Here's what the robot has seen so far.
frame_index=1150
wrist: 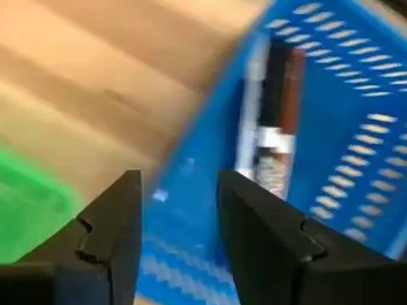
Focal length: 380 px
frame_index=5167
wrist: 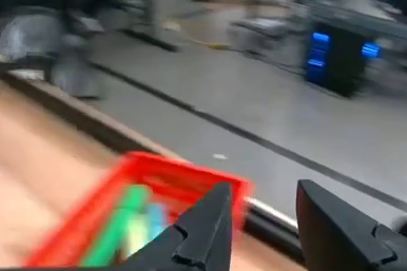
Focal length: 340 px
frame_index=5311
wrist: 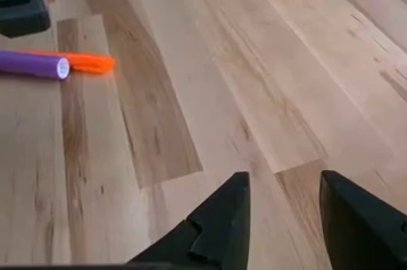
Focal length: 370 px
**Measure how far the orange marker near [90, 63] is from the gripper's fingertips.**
That's about 0.263 m.

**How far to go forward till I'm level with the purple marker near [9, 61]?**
Approximately 0.203 m.

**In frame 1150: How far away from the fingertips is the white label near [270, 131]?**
roughly 0.104 m

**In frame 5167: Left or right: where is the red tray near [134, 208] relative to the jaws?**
That's left.

